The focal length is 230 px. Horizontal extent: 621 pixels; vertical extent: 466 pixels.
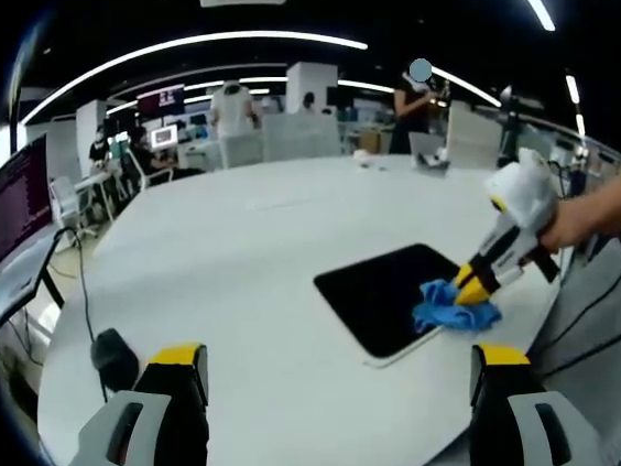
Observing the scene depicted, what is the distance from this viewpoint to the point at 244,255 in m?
0.393

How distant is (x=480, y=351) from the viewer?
0.253 feet

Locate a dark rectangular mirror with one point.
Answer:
(381, 294)

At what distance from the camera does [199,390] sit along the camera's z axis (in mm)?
69

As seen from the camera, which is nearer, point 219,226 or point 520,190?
point 520,190

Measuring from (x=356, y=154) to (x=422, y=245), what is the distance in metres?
0.816

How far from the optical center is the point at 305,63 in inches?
165.92

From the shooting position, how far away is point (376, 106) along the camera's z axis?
15.519 feet

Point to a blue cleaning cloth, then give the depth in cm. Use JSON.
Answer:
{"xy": [453, 309], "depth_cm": 23.1}

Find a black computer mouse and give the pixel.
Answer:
(111, 351)

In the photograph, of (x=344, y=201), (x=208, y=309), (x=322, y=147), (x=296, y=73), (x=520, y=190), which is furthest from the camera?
(x=296, y=73)

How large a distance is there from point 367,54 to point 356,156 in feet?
15.650

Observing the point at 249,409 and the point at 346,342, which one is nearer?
the point at 249,409

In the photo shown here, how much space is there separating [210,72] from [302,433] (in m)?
5.882

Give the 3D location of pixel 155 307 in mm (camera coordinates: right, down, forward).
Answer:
(-228, 104, 274)

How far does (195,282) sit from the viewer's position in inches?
12.87

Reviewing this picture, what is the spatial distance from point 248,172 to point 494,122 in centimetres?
154.4

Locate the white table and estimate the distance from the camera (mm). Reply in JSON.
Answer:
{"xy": [232, 261], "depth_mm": 375}

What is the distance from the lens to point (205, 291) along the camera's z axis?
30.9 cm

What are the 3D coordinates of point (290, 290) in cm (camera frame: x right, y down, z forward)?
(-2.8, 7.7, 31.1)

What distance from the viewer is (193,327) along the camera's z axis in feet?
0.815
